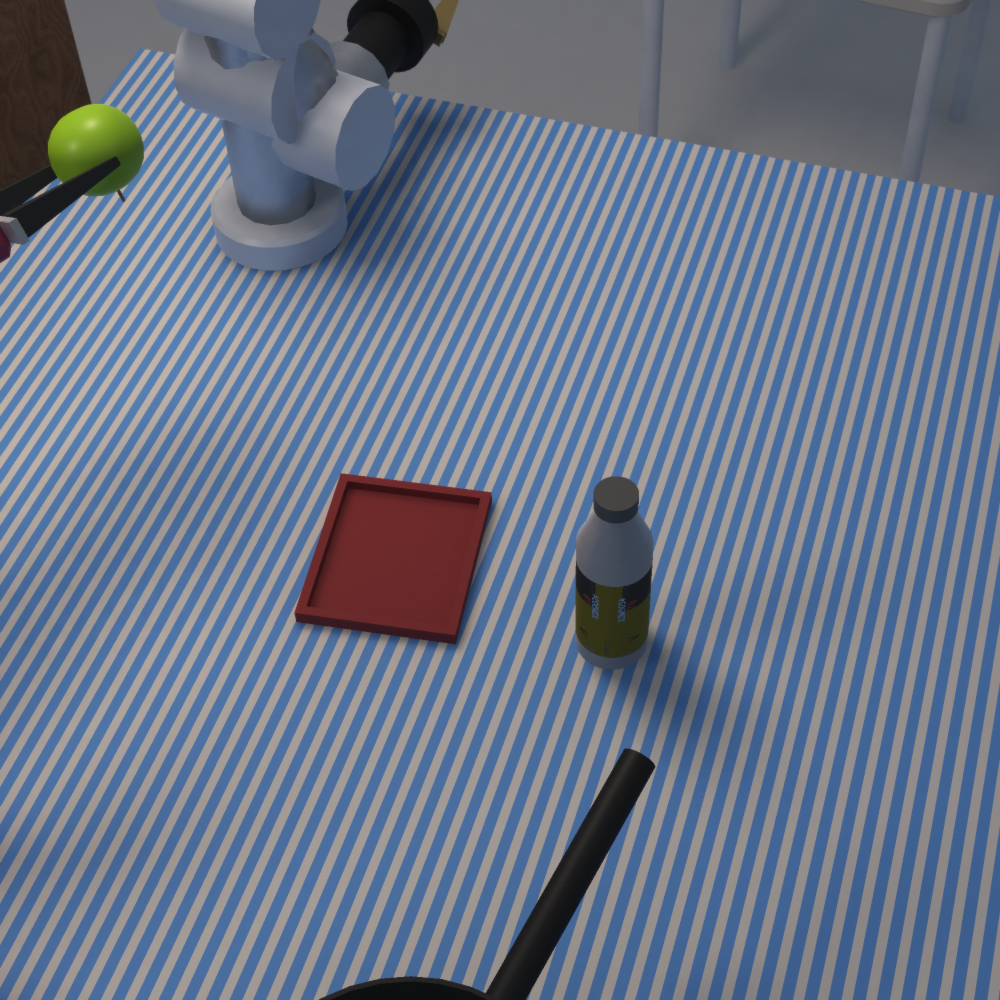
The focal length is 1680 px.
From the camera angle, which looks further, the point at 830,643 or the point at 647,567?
the point at 830,643

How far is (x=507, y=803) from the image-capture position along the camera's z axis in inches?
45.23

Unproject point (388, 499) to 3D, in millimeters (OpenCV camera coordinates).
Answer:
(-88, 0, 1323)

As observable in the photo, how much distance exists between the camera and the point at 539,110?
270.0 cm

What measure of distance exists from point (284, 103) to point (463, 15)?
1589 mm

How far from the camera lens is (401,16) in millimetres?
1503

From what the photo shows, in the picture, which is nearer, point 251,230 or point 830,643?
point 830,643

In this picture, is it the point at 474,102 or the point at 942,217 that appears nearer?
the point at 942,217

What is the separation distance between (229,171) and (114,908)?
75.7 cm

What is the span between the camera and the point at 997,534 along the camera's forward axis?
1285 mm

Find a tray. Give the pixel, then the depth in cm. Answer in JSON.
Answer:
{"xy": [395, 558], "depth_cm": 128.5}

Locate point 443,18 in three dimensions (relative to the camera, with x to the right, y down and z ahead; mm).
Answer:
(-52, -445, 1556)

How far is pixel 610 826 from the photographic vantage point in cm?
98.4

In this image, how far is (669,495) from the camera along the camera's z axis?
4.332 ft

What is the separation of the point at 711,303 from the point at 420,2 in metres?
0.38

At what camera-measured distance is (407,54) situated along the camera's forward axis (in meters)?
1.53

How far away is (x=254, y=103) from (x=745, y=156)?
19.01 inches

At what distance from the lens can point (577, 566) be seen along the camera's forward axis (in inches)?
45.46
